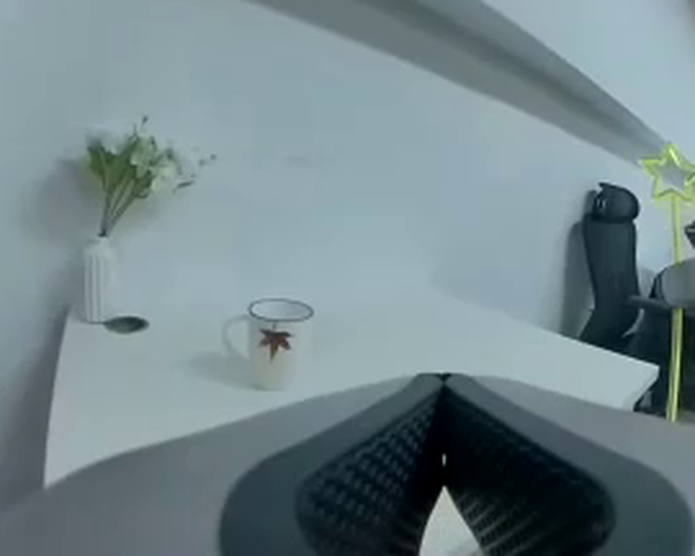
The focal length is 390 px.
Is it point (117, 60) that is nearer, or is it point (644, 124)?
point (117, 60)

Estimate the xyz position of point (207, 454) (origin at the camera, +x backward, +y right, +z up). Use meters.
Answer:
(-0.081, -0.029, -0.037)

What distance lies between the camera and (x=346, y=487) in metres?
0.080

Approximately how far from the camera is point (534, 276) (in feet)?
4.302

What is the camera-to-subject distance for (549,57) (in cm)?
92.8

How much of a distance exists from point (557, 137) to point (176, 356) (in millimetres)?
1355

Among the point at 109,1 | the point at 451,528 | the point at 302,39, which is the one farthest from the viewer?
the point at 302,39

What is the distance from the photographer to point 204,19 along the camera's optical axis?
0.589 m

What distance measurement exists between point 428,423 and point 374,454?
0.024 m

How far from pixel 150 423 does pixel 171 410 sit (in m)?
0.029

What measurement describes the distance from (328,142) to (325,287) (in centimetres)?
30.9

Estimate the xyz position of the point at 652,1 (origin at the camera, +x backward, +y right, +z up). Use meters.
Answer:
(-1.238, 1.518, 1.363)

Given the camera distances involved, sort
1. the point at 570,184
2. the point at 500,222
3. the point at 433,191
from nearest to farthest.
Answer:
the point at 433,191
the point at 500,222
the point at 570,184

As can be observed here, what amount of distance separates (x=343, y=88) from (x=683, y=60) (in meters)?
2.513

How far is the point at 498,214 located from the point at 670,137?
5.028ft

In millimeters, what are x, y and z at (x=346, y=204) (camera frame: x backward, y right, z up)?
(-841, -5, 157)

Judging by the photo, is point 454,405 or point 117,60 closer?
point 454,405

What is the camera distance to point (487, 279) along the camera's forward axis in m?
1.159

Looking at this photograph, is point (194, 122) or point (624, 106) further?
point (624, 106)

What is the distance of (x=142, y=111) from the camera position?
1.948 ft

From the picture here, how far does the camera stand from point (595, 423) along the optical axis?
0.078 metres

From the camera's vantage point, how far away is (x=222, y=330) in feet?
2.116

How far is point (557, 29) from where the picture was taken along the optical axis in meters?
0.857
